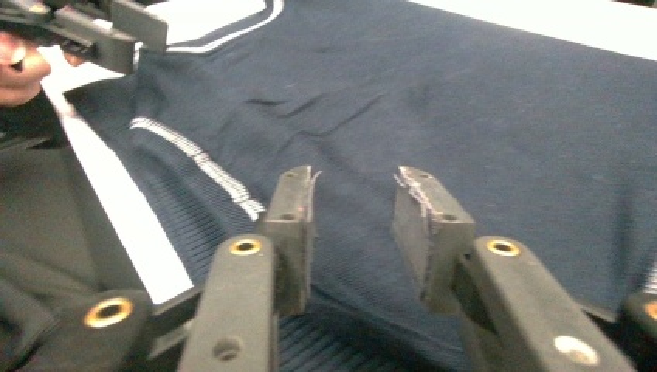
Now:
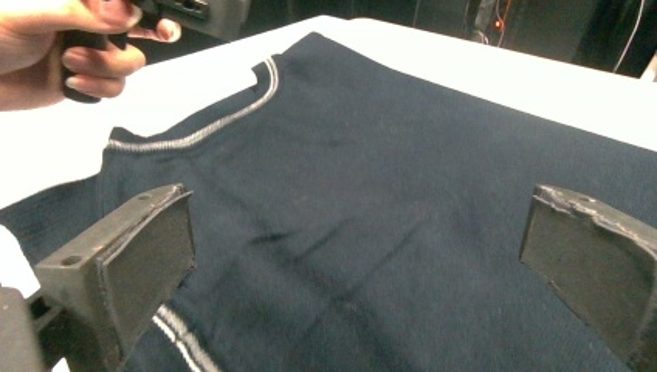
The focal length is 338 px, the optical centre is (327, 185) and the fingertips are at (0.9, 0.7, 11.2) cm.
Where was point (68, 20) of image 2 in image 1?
out of view
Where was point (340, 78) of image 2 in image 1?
[336, 2]
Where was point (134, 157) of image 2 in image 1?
[161, 55]
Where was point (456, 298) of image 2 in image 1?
[397, 139]
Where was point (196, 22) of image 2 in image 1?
out of view
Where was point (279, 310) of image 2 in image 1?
[265, 140]
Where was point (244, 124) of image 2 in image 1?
[251, 37]
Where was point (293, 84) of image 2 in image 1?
[295, 8]
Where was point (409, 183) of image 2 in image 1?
[380, 75]
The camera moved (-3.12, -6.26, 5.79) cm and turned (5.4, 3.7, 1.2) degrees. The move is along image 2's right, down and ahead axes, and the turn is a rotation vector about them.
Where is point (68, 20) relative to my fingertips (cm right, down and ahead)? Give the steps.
In image 1: out of view, so can't triangulate
Depth ≈ 17.3 cm
Right of the camera ≈ -13.4 cm
Down from the camera ≈ -8.5 cm
From the fingertips = (right, down, depth) - fingertips = (-13.4, -8.5, 17.3) - (0.9, 0.7, 11.2) = (-14.3, -9.2, 6.1) cm
Between the fingers? no
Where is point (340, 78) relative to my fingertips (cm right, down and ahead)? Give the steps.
In image 1: (336, 2)
Lens distortion: small
With the camera's turn undone = (336, 2) rotated by (-5.4, -3.7, -1.2) degrees = (311, 41)
Disparity in y = 41 - 78 = -37 px
Pixels from centre = 41 - 185 = -144 px
Depth = (focal length * move down - pixels from centre * move ahead) / disparity = (338 * (-6.26) - (-144) * 5.79) / (-37) = (-2115.88 - (-833.76)) / (-37) = -1282.12 / (-37) = 34.7 cm
Right of the camera = (x - centre x) * depth / focal length = (340 - 327) * 34.7 / 338 = 1.3 cm
Down from the camera = (y - centre y) * depth / focal length = (78 - 185) * 34.7 / 338 = -11.0 cm
From the fingertips = (right, down, depth) - fingertips = (1.3, -11.0, 34.7) - (0.9, 0.7, 11.2) = (0.4, -11.7, 23.5) cm
Between the fingers? no
